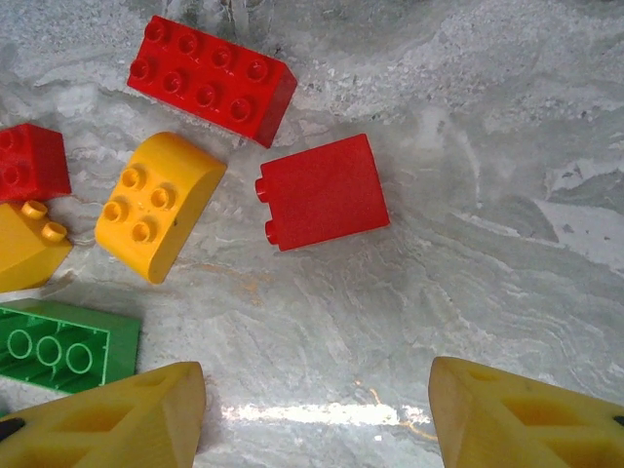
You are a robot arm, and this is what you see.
- How far forward of the tool tip is the red brick, along the tool axis, in centimetres?
- It's 5 cm.
- Is the gripper pointing at the red brick tightly enough, meaning within 1 cm?
- no
